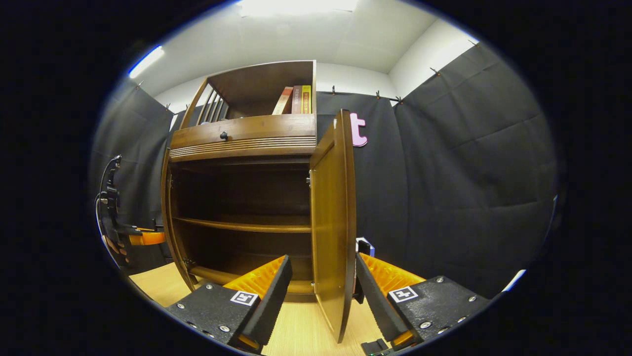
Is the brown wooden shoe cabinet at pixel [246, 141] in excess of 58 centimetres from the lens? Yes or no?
No

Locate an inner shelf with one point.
[242, 225]

